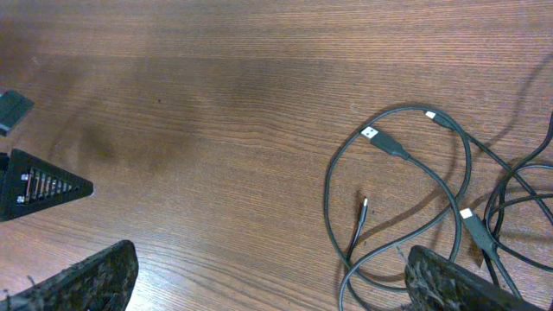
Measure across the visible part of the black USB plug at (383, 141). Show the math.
Actual size ≈ 4.9 cm
Edge pixels: (363, 130), (409, 156)
Apparent size = sqrt((409 - 363)^2 + (156 - 130)^2) = 53 px
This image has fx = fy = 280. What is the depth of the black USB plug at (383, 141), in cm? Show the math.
Depth = focal length * actual size / apparent size = 280 * 4.9 / 53 = 25.9 cm
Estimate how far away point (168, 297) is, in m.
0.31
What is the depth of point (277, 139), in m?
0.31
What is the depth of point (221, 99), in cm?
34.2
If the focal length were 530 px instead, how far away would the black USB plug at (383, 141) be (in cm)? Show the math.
Depth = focal length * actual size / apparent size = 530 * 4.9 / 53 = 49.0 cm
